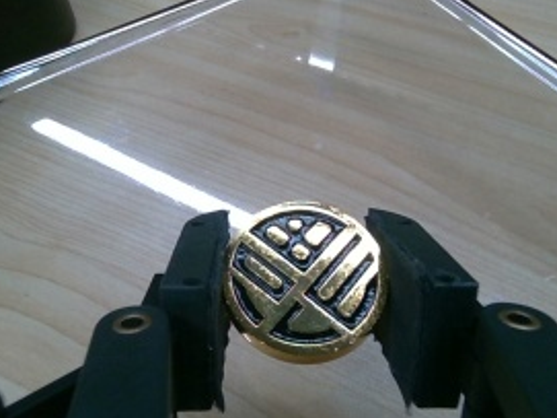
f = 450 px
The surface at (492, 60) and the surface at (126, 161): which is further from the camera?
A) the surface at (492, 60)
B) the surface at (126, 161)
A) the surface at (492, 60)
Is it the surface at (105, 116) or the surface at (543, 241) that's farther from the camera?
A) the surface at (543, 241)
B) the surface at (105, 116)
B) the surface at (105, 116)
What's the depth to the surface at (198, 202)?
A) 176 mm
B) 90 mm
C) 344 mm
A) 176 mm
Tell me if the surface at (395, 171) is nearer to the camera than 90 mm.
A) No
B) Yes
A) No
